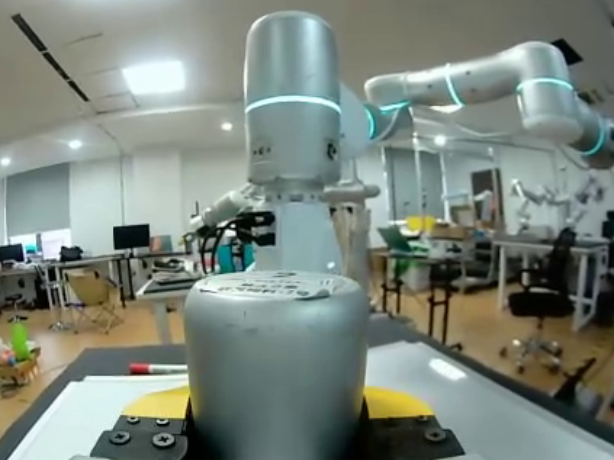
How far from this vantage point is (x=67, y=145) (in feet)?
11.457

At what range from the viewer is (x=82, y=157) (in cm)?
406.0

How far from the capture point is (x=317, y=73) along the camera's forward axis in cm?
27.6

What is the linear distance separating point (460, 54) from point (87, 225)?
18.524 ft

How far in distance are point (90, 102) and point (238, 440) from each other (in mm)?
3858

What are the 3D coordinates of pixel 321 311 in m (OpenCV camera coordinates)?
(0.003, 0.019, 0.069)

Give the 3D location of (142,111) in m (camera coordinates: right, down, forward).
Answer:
(-1.967, -1.516, 3.192)

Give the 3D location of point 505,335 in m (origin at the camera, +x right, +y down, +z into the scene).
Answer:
(1.739, 0.858, 2.134)

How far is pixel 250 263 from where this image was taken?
144.1 centimetres

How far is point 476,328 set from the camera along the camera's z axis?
242.6cm

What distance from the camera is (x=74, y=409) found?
0.262m

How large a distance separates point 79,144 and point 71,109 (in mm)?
1203

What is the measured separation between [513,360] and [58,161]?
652.8 cm

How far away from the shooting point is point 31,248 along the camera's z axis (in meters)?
3.622

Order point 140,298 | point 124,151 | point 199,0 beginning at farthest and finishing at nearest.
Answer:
1. point 124,151
2. point 199,0
3. point 140,298

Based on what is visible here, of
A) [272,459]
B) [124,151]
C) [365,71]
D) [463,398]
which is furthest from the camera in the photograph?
[124,151]

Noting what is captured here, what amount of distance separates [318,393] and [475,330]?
2926 millimetres

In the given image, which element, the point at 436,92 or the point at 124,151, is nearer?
the point at 436,92

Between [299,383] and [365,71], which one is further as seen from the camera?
[365,71]

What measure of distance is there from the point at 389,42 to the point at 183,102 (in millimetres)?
2454

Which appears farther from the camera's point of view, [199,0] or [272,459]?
[199,0]

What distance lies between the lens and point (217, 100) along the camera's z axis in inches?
137.54

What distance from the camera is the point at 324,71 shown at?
0.280 m
